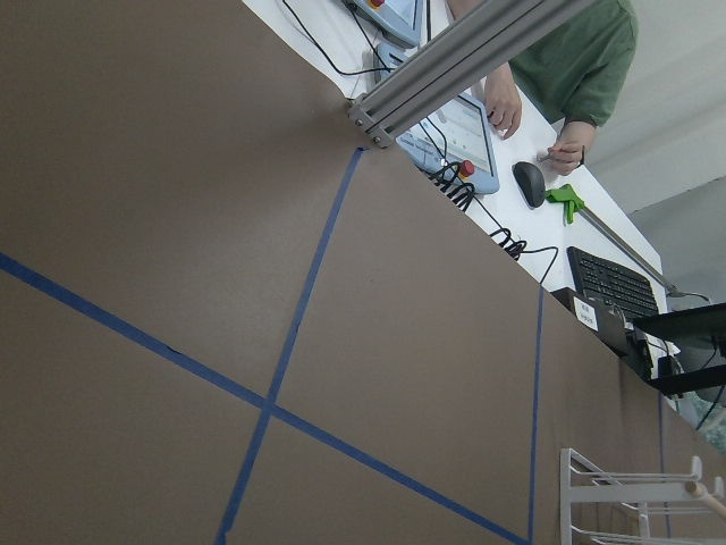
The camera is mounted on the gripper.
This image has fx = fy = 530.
Q: What is the depth value of the surface at column 668, row 200?
(A) 104 cm (B) 219 cm
A: (B) 219 cm
Q: What's the z-distance of the surface at column 524, row 365 from the camera?
(A) 76 cm (B) 42 cm
A: (A) 76 cm
Q: does the camera sit more than 80 cm from the surface at column 534, row 214
(A) Yes (B) No
A: (A) Yes
Q: what depth is the surface at column 286, row 375 at
(A) 151 cm (B) 85 cm (C) 48 cm
A: (C) 48 cm
Q: Give me the direct distance from the surface at column 42, row 495 to the surface at column 286, row 375.
(A) 3 cm (B) 6 cm (C) 11 cm (D) 21 cm
A: (D) 21 cm
Q: Estimate depth: the surface at column 665, row 414.
(A) 255 cm (B) 103 cm (C) 66 cm (D) 162 cm
A: (B) 103 cm
Q: Estimate depth: the surface at column 42, row 495.
(A) 21 cm (B) 13 cm (C) 33 cm
A: (C) 33 cm
Q: Would you say the surface at column 269, row 278 lies more than 40 cm from where the camera is?
(A) No (B) Yes
A: (B) Yes
